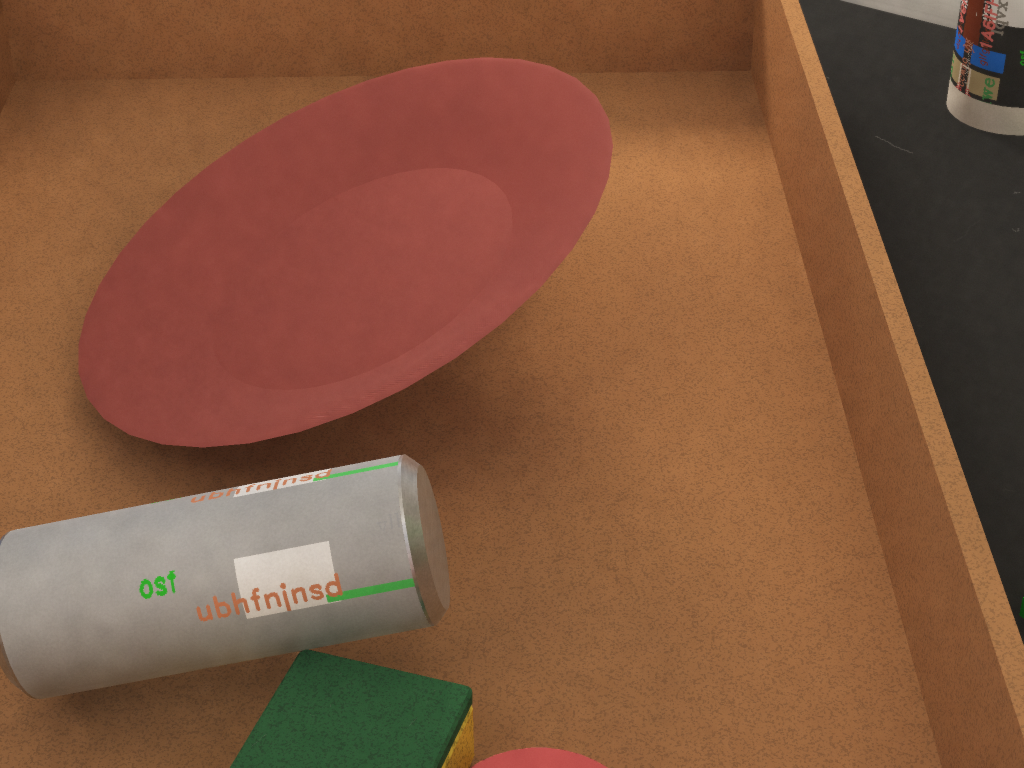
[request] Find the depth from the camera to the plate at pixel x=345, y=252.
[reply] I'd estimate 732 millimeters.
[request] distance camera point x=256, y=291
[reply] Maybe 737 millimeters.
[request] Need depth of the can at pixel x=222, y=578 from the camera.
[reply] Around 530 millimeters.
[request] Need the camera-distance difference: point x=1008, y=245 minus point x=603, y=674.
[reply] By about 221 millimeters.
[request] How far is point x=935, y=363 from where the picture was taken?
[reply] It's 728 millimeters away.
